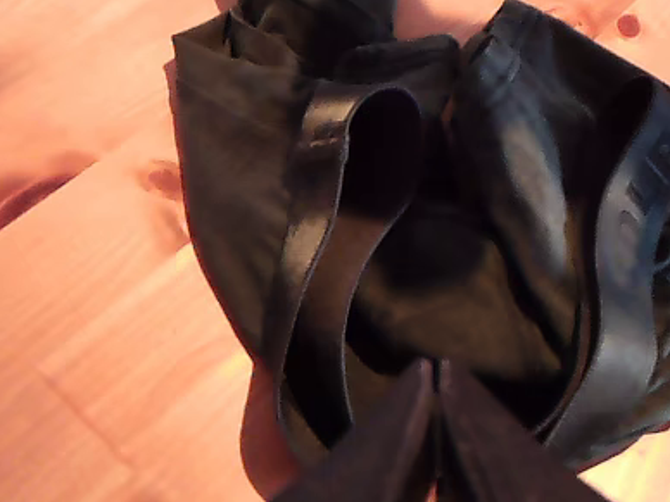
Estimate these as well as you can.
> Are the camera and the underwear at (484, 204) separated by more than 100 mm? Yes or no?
Yes
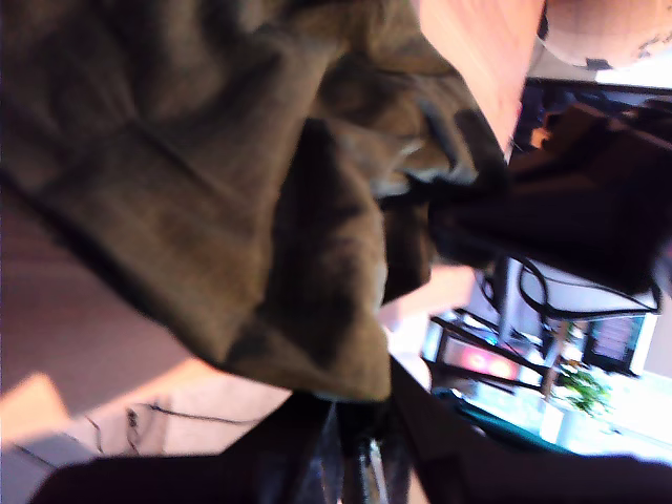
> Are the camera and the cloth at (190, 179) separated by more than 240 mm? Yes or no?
No
